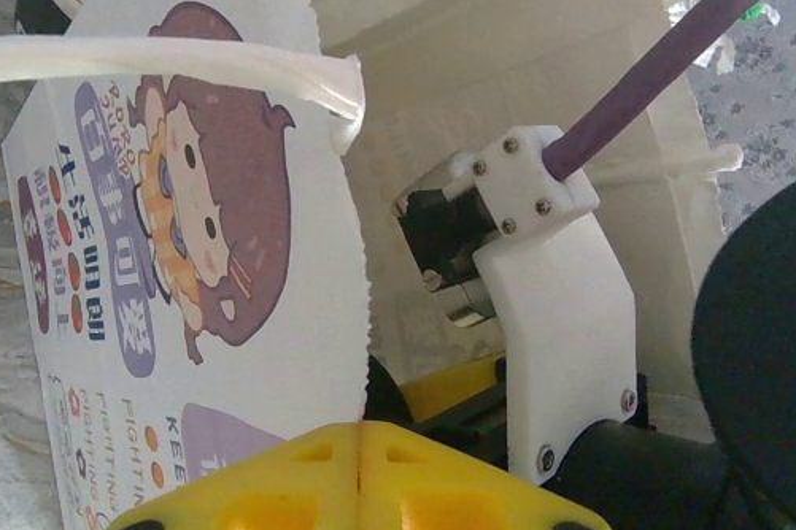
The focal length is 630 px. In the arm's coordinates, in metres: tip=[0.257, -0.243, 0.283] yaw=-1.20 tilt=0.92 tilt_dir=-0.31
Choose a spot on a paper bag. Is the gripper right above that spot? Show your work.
Paper bag: at (467, 83)
Spot straight below the gripper: (6, 394)
Error right in the picture: about 0.107 m
Error up in the picture: about 0.116 m
Picture right, in the arm's axes = (cos(yaw), sin(yaw)) = (cos(-1.20), sin(-1.20)) = (0.362, -0.932)
Picture up, in the arm's axes = (-sin(yaw), cos(yaw)) = (0.932, 0.362)
Move = error right * picture right + error up * picture up = 0.107 * (0.362, -0.932) + 0.116 * (0.932, 0.362) = (0.147, -0.058) m
New position = tip + move = (0.257, -0.243) + (0.147, -0.058) = (0.404, -0.301) m
Length of the move = sqrt(0.147^2 + (-0.058)^2) = 0.158 m
Lined up (within 0.02 m)? 0.158 >= 0.02, so no
